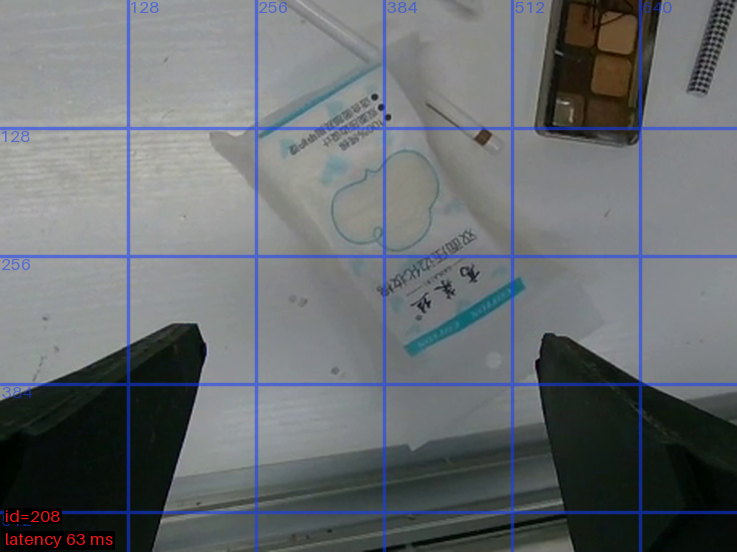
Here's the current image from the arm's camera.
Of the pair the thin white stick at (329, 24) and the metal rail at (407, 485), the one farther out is the metal rail.
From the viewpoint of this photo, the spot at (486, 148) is three hundred seven millimetres away.
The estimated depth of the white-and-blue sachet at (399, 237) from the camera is two hundred sixty-four millimetres.
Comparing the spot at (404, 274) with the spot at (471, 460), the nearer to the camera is the spot at (404, 274).
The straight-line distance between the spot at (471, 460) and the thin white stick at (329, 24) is two hundred thirty-three millimetres.
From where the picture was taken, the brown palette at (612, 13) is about three hundred one millimetres away.
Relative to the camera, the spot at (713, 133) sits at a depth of three hundred twenty-one millimetres.
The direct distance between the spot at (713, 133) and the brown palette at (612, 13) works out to eighty-four millimetres.
